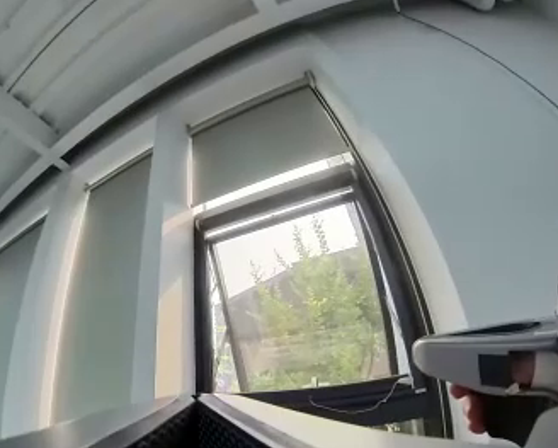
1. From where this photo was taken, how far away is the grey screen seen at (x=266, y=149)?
Maybe 121 cm.
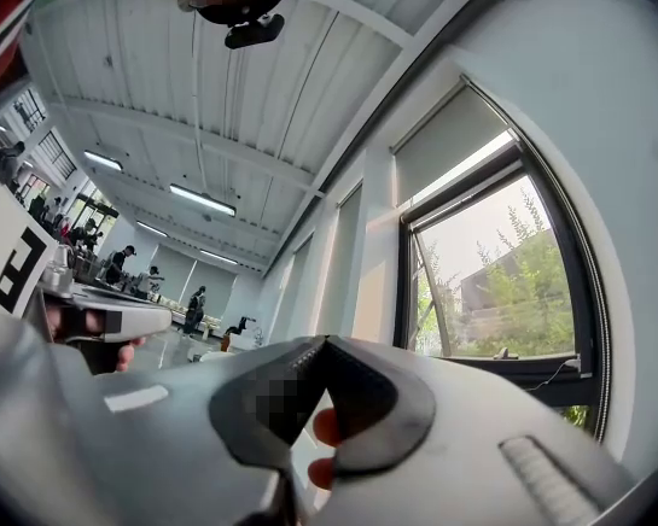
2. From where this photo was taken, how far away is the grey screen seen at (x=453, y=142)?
Maybe 71 cm.
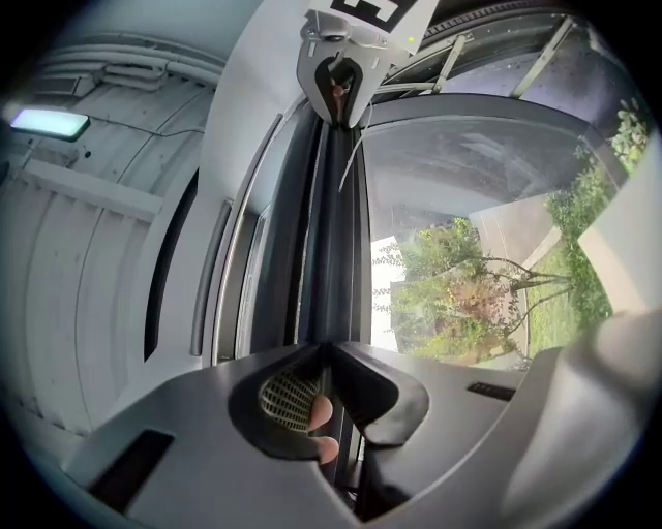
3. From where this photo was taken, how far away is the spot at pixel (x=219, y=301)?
Maybe 19 cm.
